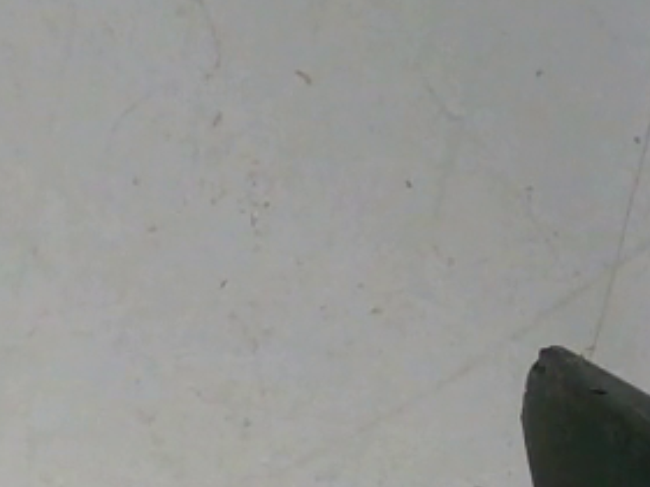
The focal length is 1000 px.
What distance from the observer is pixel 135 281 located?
39.6 cm

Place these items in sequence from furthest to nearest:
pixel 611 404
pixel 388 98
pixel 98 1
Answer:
1. pixel 98 1
2. pixel 388 98
3. pixel 611 404

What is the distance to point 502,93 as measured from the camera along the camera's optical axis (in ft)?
1.14

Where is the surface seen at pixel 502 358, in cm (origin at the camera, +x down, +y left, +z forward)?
(4.1, -6.2, 36.1)

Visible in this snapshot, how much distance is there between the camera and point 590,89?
34.1cm

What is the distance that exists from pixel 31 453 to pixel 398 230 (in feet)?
0.62

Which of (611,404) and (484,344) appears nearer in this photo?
(611,404)

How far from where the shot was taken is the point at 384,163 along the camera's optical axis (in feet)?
1.19

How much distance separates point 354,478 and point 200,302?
9.0cm

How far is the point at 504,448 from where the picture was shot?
0.36m

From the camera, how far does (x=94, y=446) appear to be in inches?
16.24

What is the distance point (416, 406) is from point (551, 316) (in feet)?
0.20

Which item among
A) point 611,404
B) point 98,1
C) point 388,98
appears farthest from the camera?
point 98,1

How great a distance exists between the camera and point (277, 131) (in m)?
0.37

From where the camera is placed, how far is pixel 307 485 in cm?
38.8

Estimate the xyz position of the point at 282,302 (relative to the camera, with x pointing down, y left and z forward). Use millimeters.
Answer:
(22, 17, 380)

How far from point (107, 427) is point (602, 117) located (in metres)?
0.23

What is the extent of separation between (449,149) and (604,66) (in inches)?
2.27

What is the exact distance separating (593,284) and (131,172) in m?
0.18

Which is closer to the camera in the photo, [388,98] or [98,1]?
[388,98]

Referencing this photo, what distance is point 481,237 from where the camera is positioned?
0.36 meters

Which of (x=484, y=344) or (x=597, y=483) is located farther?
(x=484, y=344)

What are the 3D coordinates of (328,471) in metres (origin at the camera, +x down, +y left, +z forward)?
(0.088, -0.001, 0.385)
